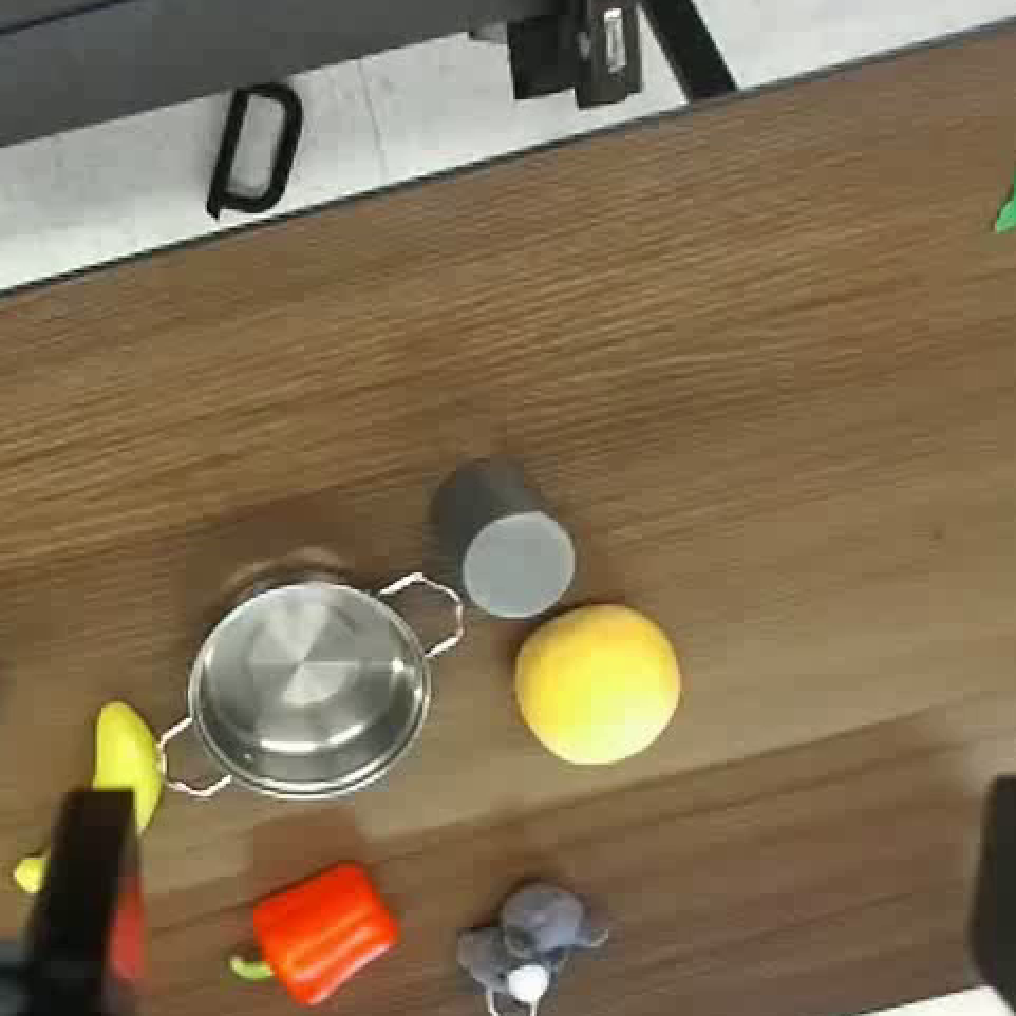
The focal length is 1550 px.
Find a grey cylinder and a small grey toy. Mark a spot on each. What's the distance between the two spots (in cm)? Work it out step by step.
Grey cylinder: at (508, 554), depth ≈ 58.0 cm
Small grey toy: at (516, 951), depth ≈ 71.5 cm
Difference across the image ≈ 17.4 cm
Depth difference = 71.5 − 58.0 = 13.5 cm
Distance = √(difference across the image² + depth difference²) = √(17.4² + 13.5²) = 22.0 cm
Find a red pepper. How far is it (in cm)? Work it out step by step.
Position in the image: (330, 930)
Edges: (268, 965), (378, 898)
Size in the image = √((378 − 268)² + (965 − 898)²) = 129 px
Actual size ≈ 5.8 cm
Distance = focal length × actual size ÷ size in the image = 1550 × 5.8 ÷ 129 = 69.7 cm
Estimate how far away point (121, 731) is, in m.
0.656
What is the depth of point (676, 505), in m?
0.650
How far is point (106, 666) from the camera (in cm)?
66.2
